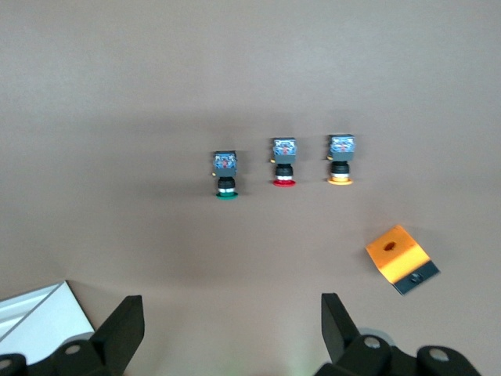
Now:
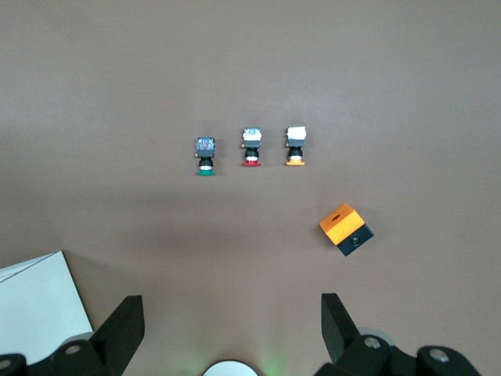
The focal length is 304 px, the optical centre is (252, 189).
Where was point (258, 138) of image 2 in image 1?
[293, 151]
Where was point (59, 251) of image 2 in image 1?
[64, 283]
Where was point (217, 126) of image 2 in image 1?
[238, 135]
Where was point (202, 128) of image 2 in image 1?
[219, 137]
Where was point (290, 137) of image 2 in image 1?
[333, 149]
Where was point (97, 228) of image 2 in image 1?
[103, 256]
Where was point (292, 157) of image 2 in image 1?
[336, 175]
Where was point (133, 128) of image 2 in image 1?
[132, 141]
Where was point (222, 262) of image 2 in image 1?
[250, 290]
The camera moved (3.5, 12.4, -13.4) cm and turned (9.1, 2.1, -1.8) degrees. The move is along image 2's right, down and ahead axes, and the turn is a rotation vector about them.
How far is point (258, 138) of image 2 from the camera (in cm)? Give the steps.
Match in image 1: (293, 151)
Lens distortion: small
With the camera's turn undone = (293, 151) rotated by (-9.1, -2.1, 1.8) degrees = (282, 201)
Parallax in y = 201 - 138 = 63 px
Pixels from centre = 201 - 189 = 12 px
Depth = (focal length × move down - pixels from centre × move ahead) / parallax = (304 × 12.4 - 12 × (-13.4)) / 63 = (3769.6 - (-160.8)) / 63 = 3930.4 / 63 = 62.4 cm
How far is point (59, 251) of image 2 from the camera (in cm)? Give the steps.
Match in image 1: (64, 283)
Lens distortion: small
With the camera's turn undone = (64, 283) rotated by (-9.1, -2.1, 1.8) degrees = (31, 335)
Parallax in y = 335 - 251 = 84 px
Pixels from centre = 335 - 189 = 146 px
Depth = (focal length × move down - pixels from centre × move ahead) / parallax = (304 × 12.4 - 146 × (-13.4)) / 84 = (3769.6 - (-1956.4)) / 84 = 5726 / 84 = 68.2 cm
